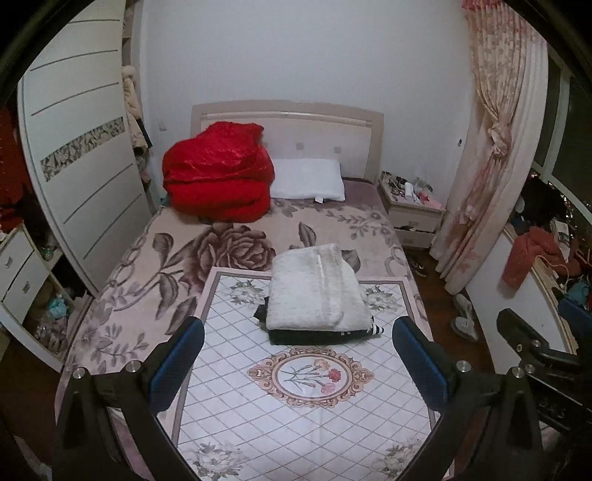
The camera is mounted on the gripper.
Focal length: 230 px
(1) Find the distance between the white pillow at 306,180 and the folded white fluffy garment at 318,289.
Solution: 891 mm
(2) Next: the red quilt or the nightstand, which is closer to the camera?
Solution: The red quilt
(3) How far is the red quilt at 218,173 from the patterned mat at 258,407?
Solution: 984 mm
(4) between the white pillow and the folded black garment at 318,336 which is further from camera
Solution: The white pillow
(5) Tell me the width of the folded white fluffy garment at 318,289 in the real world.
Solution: 288 mm
